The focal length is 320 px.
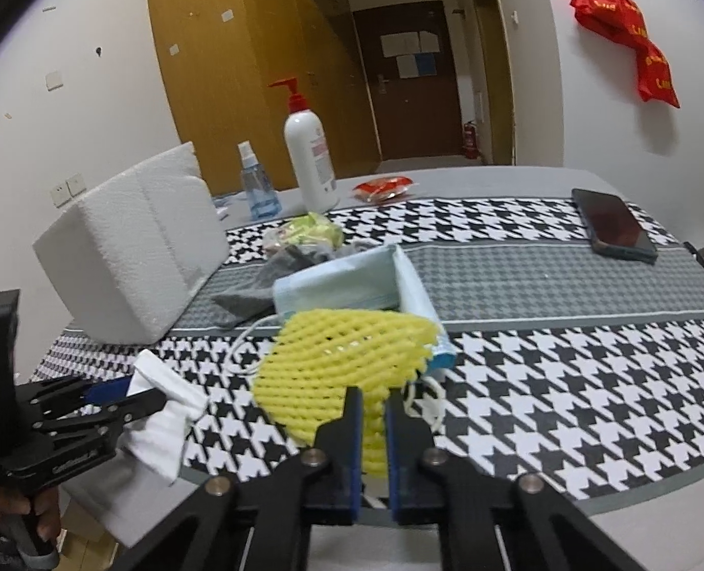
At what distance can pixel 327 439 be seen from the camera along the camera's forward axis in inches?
3.44

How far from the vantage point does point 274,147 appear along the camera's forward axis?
4.609 ft

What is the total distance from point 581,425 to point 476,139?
3.757m

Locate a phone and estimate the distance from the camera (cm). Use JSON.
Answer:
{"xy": [611, 223], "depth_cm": 24.6}

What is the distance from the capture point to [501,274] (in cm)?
23.6

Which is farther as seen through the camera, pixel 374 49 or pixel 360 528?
pixel 374 49

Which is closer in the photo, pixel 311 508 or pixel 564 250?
pixel 311 508

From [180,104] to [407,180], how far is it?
160.7 centimetres

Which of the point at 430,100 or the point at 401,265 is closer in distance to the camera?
the point at 401,265

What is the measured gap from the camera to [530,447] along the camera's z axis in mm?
120

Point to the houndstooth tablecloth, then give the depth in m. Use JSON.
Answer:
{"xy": [575, 377], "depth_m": 0.142}

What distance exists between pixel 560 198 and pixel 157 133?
5.714ft

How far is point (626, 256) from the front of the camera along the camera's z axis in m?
0.211

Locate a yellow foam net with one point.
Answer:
[341,372]

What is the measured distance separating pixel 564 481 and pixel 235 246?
0.435 meters

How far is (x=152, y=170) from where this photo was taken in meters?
0.257

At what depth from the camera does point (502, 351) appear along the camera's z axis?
0.570 ft

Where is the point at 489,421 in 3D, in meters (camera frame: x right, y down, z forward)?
(0.071, 0.069, 0.139)

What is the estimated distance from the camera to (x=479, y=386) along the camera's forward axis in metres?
0.159

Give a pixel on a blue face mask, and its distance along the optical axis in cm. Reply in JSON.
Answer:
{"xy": [352, 285], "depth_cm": 20.8}

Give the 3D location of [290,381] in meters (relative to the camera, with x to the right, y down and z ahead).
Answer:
(-0.033, 0.051, 0.160)

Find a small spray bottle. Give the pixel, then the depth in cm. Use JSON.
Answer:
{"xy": [252, 190], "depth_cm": 45.8}

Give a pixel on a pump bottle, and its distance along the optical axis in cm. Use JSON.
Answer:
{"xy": [310, 157], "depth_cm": 38.6}
